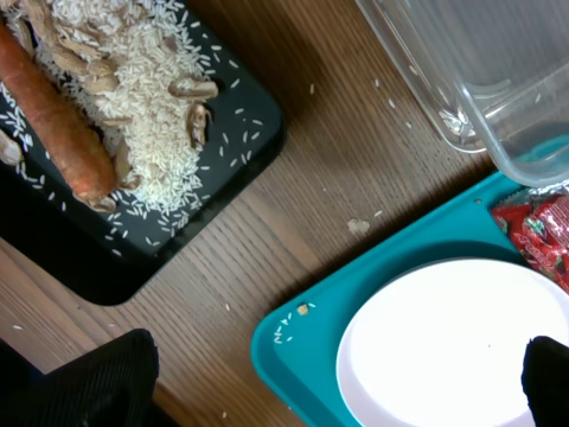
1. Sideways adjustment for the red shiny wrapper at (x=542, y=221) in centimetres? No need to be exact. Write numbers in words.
Right by thirteen centimetres
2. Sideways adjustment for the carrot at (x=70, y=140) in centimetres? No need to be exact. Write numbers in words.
Left by sixteen centimetres
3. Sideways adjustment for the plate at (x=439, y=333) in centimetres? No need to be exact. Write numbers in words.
Right by eight centimetres
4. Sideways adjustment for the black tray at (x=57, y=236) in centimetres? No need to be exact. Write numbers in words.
Left by twenty centimetres
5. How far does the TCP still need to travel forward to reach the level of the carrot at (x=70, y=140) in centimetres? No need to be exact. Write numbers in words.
Fifteen centimetres
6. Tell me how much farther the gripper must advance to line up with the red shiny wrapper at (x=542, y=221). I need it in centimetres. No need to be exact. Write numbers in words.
Fourteen centimetres
